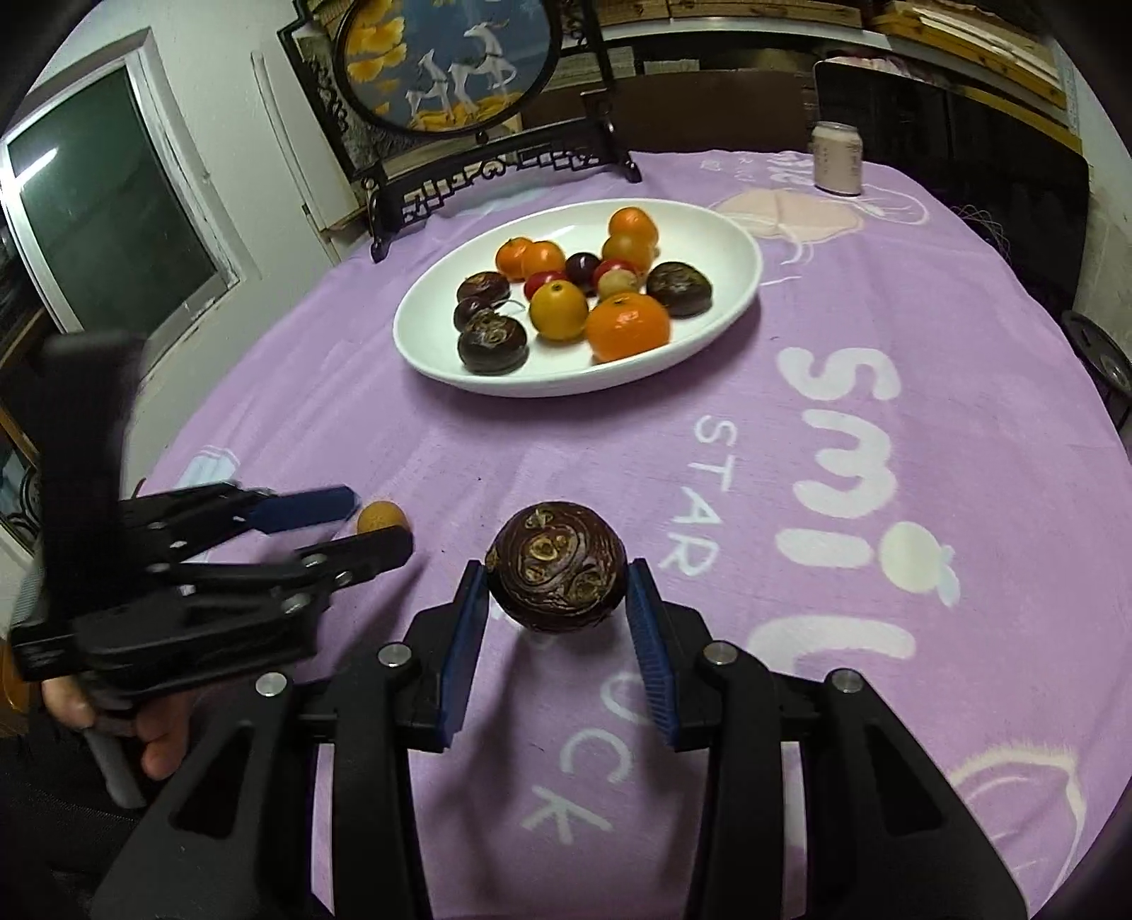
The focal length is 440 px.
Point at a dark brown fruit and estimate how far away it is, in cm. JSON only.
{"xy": [556, 560], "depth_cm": 11.2}
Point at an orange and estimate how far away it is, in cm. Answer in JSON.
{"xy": [627, 324], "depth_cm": 20.4}
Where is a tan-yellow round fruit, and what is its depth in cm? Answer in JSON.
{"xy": [559, 308], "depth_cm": 23.5}
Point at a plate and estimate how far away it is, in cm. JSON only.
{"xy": [701, 238], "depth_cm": 28.8}
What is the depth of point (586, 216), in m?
0.346
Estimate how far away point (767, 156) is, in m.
0.488
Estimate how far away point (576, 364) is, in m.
0.242
